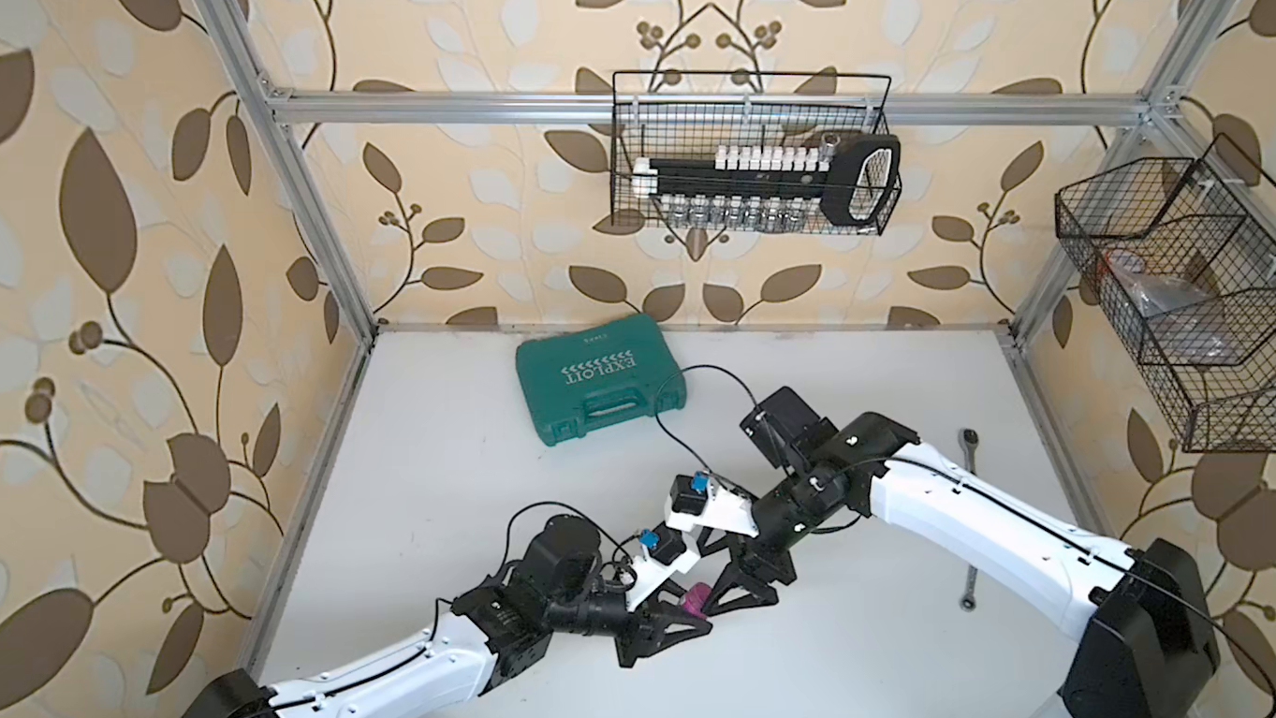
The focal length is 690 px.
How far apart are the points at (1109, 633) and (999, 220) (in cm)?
83.6
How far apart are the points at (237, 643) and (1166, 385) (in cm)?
113.2
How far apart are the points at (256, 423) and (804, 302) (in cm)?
88.6
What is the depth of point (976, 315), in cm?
124.0
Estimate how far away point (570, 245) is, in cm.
113.4
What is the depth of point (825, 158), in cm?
83.0
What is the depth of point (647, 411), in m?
1.099
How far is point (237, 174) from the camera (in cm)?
91.7
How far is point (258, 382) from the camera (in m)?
0.957
